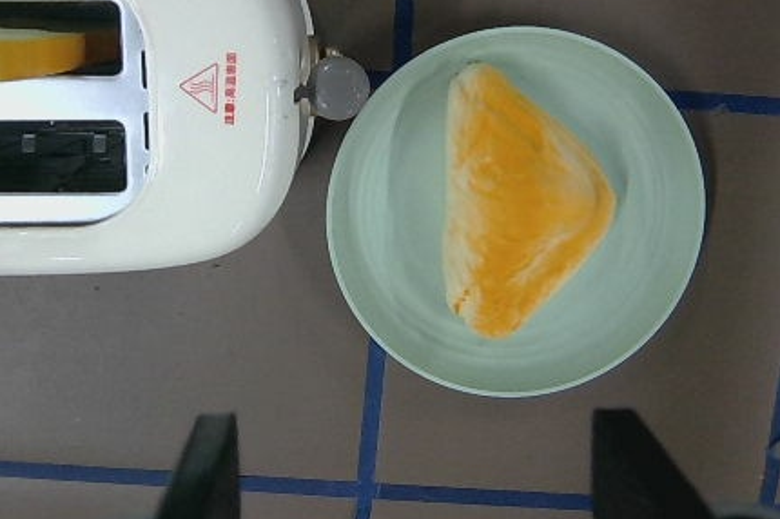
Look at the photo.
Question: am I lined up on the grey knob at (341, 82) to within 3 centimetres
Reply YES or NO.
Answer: NO

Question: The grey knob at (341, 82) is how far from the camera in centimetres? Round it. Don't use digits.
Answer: thirty-one centimetres

